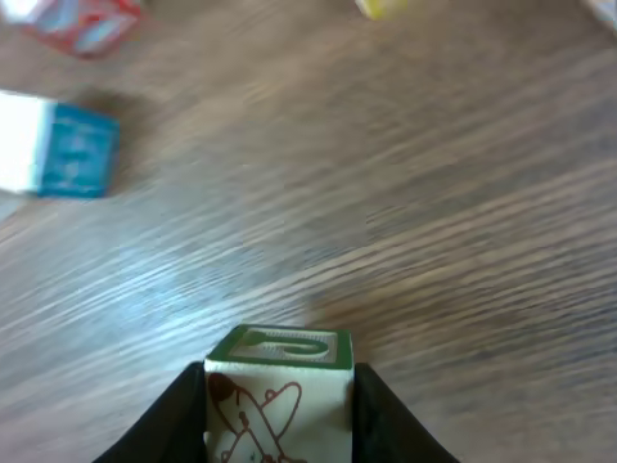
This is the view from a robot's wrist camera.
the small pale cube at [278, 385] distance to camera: 82mm.
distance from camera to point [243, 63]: 134mm.
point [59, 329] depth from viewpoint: 153mm.
